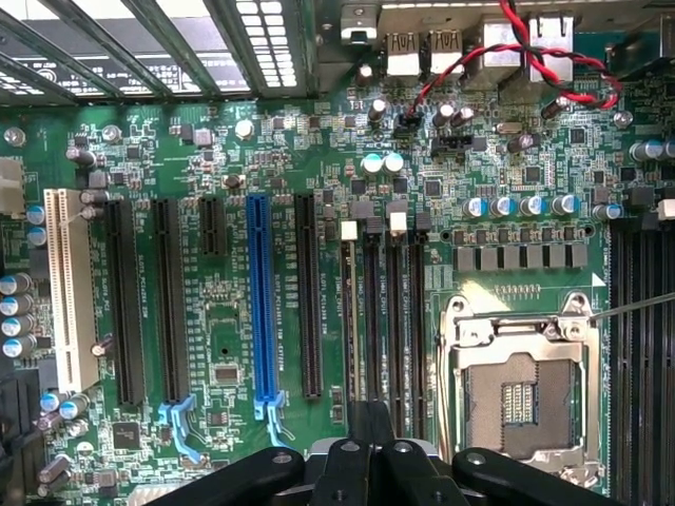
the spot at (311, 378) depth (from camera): 18.6 centimeters
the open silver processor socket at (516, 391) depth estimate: 19.2 centimeters
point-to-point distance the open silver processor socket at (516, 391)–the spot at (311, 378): 9.5 centimeters
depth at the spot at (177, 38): 12.8 centimeters
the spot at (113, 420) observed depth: 19.0 centimeters
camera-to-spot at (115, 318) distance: 17.9 centimeters
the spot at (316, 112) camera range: 18.4 centimeters
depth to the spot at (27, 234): 17.7 centimeters
